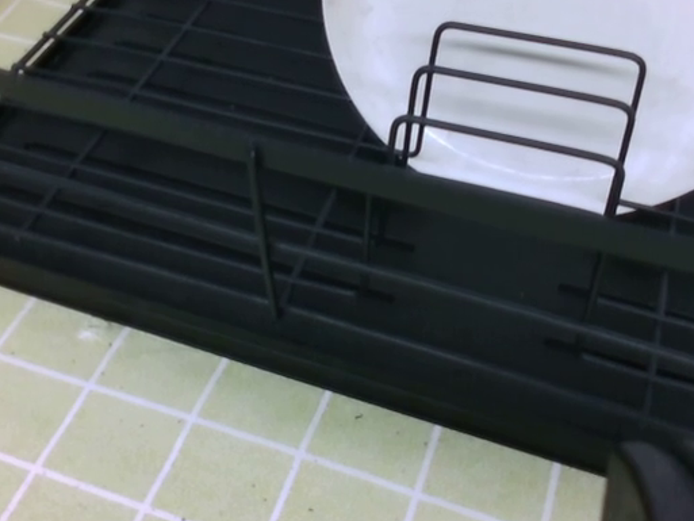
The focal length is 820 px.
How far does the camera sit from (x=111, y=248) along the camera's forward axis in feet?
1.304

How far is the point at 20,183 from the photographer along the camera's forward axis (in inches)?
16.46

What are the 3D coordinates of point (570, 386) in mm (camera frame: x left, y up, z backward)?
(-95, -54, -352)

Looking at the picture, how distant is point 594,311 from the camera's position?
1.219ft

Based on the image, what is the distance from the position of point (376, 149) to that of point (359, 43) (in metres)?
0.060

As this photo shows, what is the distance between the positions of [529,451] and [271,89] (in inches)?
9.39

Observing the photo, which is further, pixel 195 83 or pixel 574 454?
pixel 195 83

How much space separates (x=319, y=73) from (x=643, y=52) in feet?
0.590

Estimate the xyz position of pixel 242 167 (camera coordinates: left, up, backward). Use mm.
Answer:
(54, 48, -425)

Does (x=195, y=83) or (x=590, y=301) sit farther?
(x=195, y=83)

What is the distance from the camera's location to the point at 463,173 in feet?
1.347

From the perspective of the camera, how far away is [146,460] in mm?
345

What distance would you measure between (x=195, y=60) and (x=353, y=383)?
21.9 cm

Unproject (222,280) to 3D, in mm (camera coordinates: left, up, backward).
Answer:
(59, -10, -387)

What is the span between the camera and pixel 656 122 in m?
0.367

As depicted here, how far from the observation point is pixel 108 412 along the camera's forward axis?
35.8 cm

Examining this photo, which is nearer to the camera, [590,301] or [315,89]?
[590,301]

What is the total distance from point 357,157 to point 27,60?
7.61 inches

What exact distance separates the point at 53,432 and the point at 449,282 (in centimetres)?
18.8

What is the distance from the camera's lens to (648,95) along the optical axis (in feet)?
1.191

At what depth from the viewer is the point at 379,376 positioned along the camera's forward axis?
35.7 centimetres
